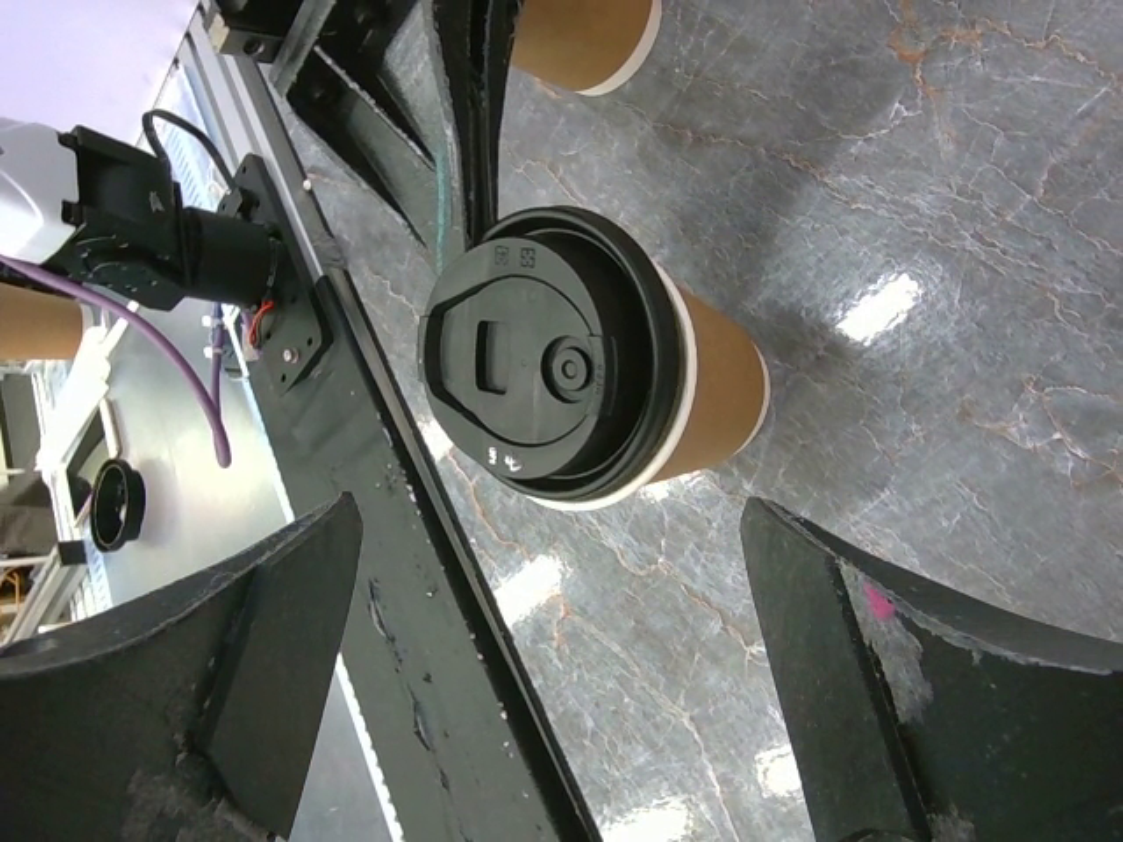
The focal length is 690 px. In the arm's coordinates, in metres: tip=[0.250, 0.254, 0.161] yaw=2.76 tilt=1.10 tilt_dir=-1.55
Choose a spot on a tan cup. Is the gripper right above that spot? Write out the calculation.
Tan cup: at (583, 44)
Where the gripper would land: (788, 503)
Gap right in the image ≈ -0.064 m
Gap up in the image ≈ 0.194 m
Image right, in the arm's axes = (cos(yaw), sin(yaw)) = (cos(2.76), sin(2.76)) = (-0.928, 0.372)
Image up, in the arm's axes = (-sin(yaw), cos(yaw)) = (-0.372, -0.928)
Move = gap right × image right + gap up × image up = -0.064 × (-0.928, 0.372) + 0.194 × (-0.372, -0.928) = (-0.013, -0.204) m
Goal = tip + move = (0.250, 0.254) + (-0.013, -0.204) = (0.237, 0.050) m
Distance to move = √((-0.013)² + (-0.204)²) = 0.204 m
Lined up (within 0.02 m)? 0.204 ≥ 0.02, so no
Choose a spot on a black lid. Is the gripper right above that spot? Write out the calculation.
Black lid: at (551, 360)
Where the gripper would land: (788, 503)
Gap right in the image ≈ -0.026 m
Gap up in the image ≈ 0.042 m
Image right, in the arm's axes = (cos(yaw), sin(yaw)) = (cos(2.76), sin(2.76)) = (-0.928, 0.372)
Image up, in the arm's axes = (-sin(yaw), cos(yaw)) = (-0.372, -0.928)
Move = gap right × image right + gap up × image up = -0.026 × (-0.928, 0.372) + 0.042 × (-0.372, -0.928) = (0.009, -0.049) m
Goal = tip + move = (0.250, 0.254) + (0.009, -0.049) = (0.259, 0.205) m
Distance to move = √(0.009² + (-0.049)²) = 0.050 m
Lined up (within 0.02 m)? 0.050 ≥ 0.02, so no
